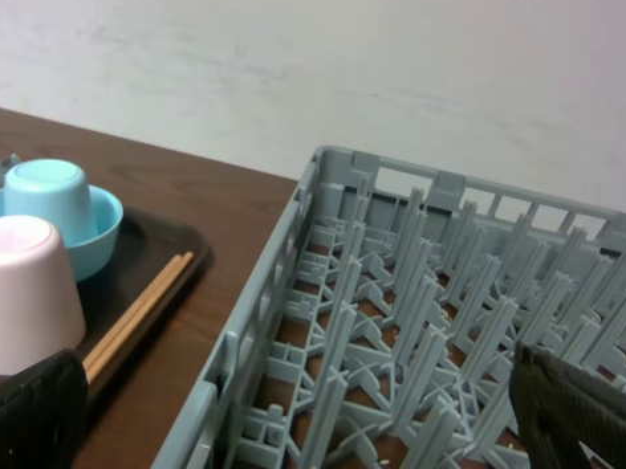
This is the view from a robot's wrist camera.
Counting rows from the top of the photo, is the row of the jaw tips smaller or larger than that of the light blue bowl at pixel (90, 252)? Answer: larger
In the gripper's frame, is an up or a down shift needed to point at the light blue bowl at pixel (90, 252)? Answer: down
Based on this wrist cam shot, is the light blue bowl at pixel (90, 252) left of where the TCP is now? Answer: yes
